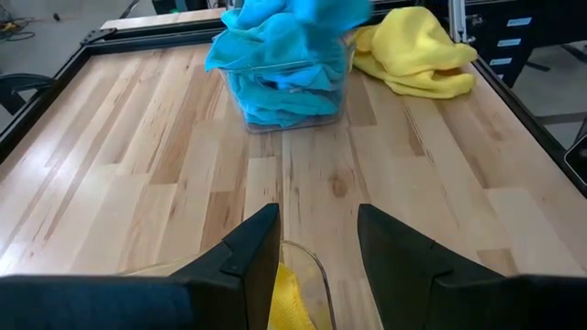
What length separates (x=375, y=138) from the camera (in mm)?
393

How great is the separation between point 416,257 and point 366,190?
28.0cm

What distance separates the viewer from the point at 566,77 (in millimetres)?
1831

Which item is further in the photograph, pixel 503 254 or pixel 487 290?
pixel 503 254

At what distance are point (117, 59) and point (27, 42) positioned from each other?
3.407 metres

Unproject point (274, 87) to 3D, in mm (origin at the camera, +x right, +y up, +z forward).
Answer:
(-27, 102, 379)

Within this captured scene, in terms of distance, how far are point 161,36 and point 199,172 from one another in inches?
16.45

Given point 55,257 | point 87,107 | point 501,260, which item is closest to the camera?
point 501,260

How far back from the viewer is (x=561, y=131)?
4.997ft

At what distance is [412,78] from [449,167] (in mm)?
158

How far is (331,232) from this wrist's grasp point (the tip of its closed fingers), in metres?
0.207

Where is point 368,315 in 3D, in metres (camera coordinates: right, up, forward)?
(0.062, -0.127, 0.253)

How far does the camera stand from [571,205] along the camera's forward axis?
0.992 ft

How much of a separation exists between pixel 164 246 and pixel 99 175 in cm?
16.1

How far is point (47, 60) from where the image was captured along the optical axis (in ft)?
8.635

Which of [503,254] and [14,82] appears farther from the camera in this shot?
[14,82]

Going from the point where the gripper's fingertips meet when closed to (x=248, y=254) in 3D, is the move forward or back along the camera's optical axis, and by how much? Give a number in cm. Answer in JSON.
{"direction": "back", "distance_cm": 4.2}

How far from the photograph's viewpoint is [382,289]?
8.3 cm

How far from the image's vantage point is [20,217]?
0.356 metres

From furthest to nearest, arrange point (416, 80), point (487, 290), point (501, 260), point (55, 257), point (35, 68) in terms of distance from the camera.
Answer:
point (35, 68) > point (416, 80) > point (55, 257) > point (501, 260) > point (487, 290)

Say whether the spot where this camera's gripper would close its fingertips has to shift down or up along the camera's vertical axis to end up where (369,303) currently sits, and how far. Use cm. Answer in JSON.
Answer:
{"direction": "down", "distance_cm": 10.0}

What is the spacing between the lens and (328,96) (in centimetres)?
39.2

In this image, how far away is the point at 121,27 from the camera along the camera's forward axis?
2.265 ft

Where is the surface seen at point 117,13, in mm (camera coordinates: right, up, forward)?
(-1958, 1705, 3240)

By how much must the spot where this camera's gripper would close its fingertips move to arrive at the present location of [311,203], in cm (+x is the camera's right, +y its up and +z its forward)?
(0.8, -2.2, 22.5)

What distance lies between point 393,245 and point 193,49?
2.119 feet

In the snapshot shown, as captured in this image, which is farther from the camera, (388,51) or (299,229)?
(388,51)
